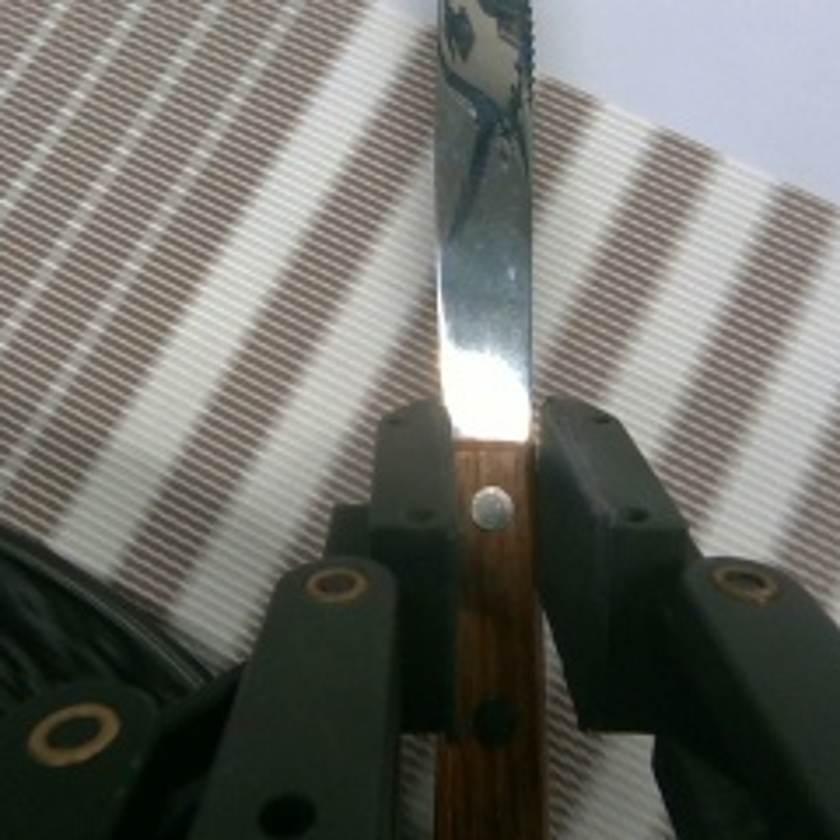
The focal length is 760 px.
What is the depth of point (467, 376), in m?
0.099
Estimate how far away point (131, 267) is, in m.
0.127
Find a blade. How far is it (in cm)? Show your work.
Position in the image: (481, 124)
Opposite edges: (439, 220), (530, 220)
Size in the image = 530 - 439 = 91 px
True size ≈ 1.2 cm
Distance = focal length * true size / size in the image = 760 * 1.2 / 91 = 10.0 cm
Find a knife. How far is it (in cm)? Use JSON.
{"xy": [491, 775], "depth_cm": 8.5}
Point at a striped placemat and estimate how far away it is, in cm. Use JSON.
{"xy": [61, 236], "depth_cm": 12.8}
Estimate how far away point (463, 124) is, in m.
0.103
